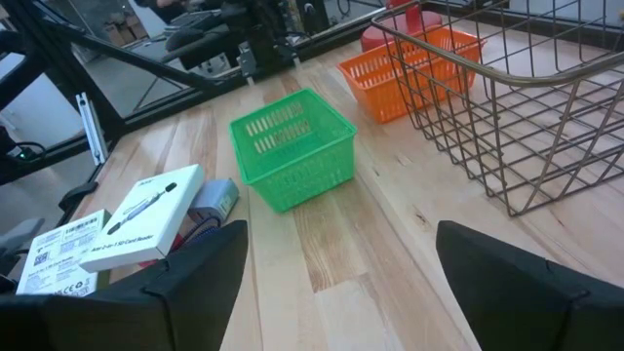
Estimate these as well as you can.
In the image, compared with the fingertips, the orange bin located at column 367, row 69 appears higher.
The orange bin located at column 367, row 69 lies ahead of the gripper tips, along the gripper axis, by 37.2 centimeters.
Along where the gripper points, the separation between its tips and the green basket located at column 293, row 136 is 31.5 centimeters.
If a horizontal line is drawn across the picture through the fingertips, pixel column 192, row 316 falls below it.
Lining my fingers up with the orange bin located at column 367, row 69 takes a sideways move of 6.4 centimeters right.
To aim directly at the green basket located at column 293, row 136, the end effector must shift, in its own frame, down.
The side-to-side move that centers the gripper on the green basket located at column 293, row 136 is 3.7 centimeters left.
